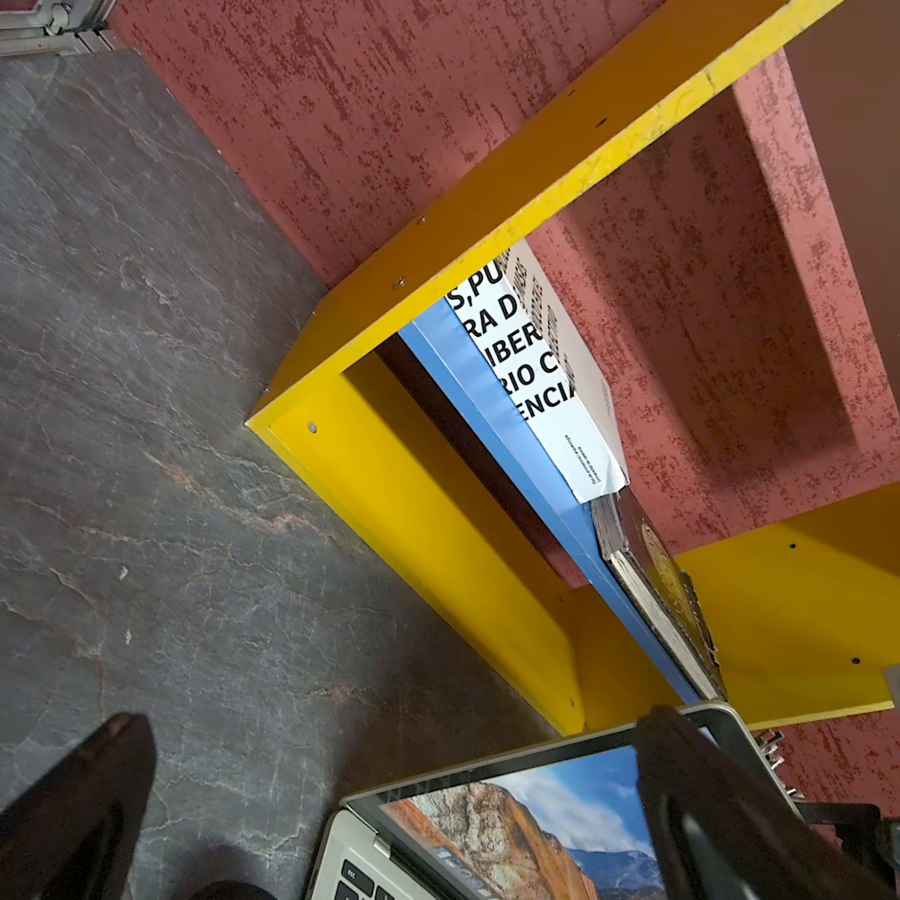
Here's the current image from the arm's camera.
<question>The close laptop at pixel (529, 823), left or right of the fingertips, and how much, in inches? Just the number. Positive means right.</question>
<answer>+2.7</answer>
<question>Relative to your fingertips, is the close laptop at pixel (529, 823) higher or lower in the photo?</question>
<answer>lower</answer>
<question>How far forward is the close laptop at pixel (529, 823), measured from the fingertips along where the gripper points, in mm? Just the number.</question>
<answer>83</answer>
